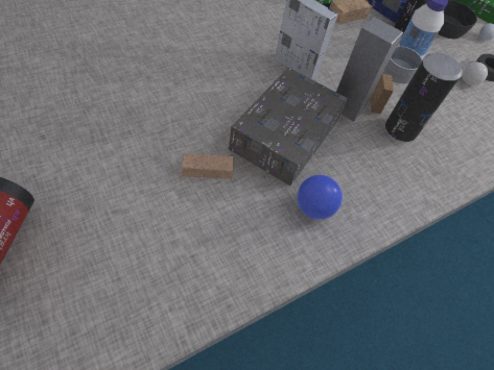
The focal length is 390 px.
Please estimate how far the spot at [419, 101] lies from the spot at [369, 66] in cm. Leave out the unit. 8.5
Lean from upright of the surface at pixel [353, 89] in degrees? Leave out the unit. 0
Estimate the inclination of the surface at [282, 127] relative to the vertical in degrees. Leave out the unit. 90
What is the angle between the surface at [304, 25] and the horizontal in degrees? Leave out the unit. 90
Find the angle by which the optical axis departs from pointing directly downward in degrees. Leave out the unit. 33
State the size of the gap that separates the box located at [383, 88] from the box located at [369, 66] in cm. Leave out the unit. 1.3
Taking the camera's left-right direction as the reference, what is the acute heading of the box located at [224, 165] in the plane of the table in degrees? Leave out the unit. 0
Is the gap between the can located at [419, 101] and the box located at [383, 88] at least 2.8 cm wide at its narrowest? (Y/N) N
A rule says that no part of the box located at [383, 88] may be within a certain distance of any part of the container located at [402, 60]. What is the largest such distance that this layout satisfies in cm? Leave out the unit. 5.8
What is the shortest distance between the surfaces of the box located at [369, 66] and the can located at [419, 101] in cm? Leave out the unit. 4.0
